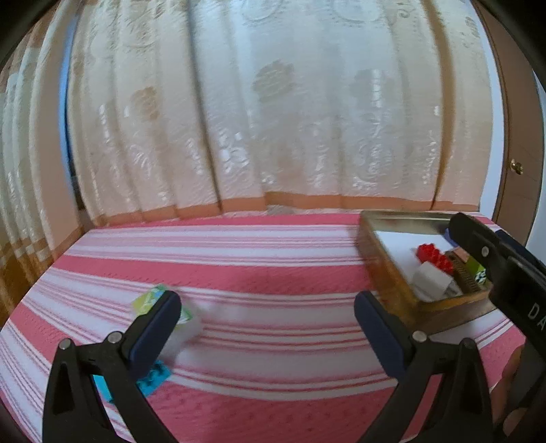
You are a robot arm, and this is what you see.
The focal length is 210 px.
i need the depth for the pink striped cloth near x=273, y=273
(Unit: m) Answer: 0.264 metres
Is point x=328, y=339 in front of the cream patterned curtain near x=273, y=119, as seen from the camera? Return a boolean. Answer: true
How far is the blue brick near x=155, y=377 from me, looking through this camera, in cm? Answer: 12.7 centimetres
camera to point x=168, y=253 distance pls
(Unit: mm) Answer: 316 millimetres
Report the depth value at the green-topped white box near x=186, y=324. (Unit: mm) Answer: 163 millimetres
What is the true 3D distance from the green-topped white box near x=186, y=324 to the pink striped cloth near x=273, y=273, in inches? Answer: 5.2 inches
